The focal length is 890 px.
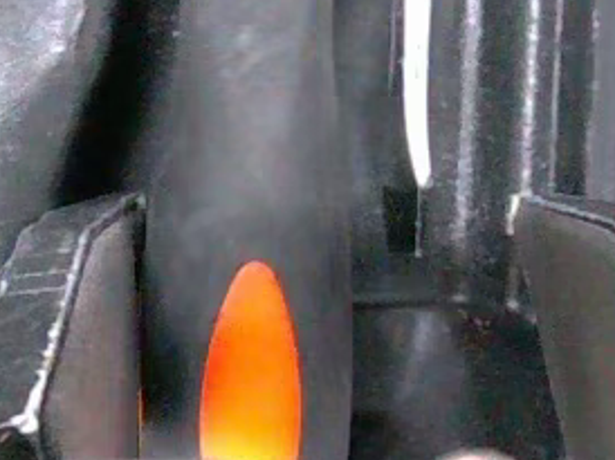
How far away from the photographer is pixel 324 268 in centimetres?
9.1

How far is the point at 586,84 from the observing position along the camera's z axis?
0.362 ft

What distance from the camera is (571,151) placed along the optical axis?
4.42 inches

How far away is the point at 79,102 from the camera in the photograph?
3.65 inches

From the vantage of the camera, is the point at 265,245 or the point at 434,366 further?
the point at 434,366

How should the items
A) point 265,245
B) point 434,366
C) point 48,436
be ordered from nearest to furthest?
point 48,436, point 265,245, point 434,366

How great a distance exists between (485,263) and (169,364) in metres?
0.052

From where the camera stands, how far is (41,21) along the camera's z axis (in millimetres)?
90

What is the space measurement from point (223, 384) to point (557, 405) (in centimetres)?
3.5

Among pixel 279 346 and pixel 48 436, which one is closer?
pixel 48 436

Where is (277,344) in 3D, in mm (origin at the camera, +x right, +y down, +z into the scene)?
(-3, 11, 89)

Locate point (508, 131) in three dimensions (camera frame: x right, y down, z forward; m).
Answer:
(0.026, -0.013, 0.118)

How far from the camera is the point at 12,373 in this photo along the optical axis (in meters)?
0.062

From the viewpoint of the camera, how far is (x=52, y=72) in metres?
0.091

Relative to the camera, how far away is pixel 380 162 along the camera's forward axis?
0.405ft

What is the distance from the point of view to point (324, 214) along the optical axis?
9.1 centimetres

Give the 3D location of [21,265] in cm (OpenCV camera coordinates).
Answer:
(-2.4, 0.3, 7.4)

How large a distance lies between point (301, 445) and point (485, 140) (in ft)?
0.166

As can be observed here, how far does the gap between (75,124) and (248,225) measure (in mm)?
22

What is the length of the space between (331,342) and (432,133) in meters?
0.042

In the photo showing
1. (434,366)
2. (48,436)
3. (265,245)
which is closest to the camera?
(48,436)

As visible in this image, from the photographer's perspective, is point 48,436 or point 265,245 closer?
point 48,436
